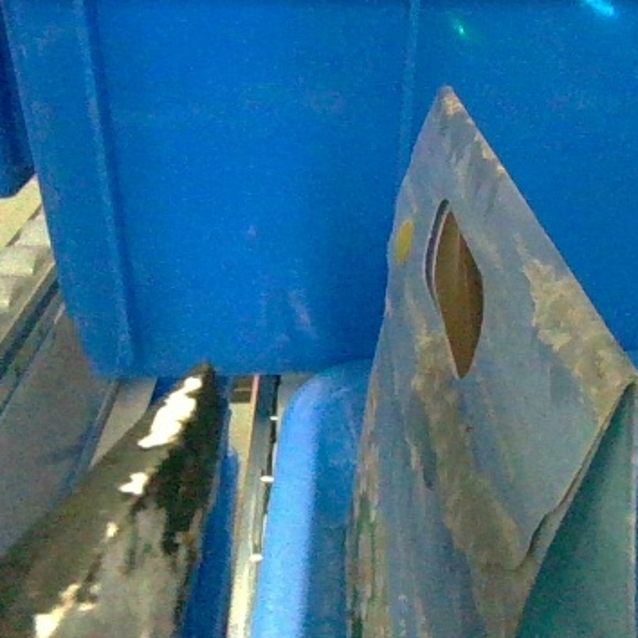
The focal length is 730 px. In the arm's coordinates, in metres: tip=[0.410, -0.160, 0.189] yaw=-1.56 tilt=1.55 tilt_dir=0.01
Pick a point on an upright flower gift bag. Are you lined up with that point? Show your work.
Upright flower gift bag: at (483, 388)
Where the gripper would land if lowered straight down: (423, 572)
Gap right in the image ≈ 0.008 m
Gap up in the image ≈ 0.012 m
Image right, in the arm's axes = (cos(yaw), sin(yaw)) = (cos(-1.56), sin(-1.56)) = (0.011, -1.000)
Image up, in the arm's axes = (-sin(yaw), cos(yaw)) = (1.000, 0.011)
Move = gap right × image right + gap up × image up = 0.008 × (0.011, -1.000) + 0.012 × (1.000, 0.011) = (0.012, -0.008) m
Goal = tip + move = (0.410, -0.160) + (0.012, -0.008) = (0.422, -0.168) m
Distance to move = √(0.012² + (-0.008)²) = 0.014 m
Lined up (within 0.02 m)? 0.014 < 0.02, so yes
